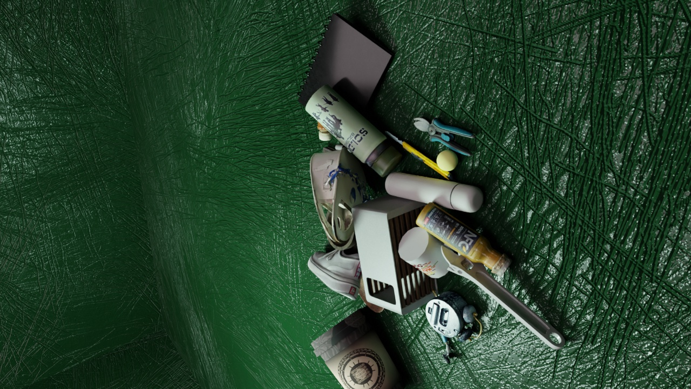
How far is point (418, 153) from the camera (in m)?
1.012
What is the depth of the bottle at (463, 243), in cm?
93.5
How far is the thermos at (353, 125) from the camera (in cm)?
107.9
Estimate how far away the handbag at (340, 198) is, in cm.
110.8
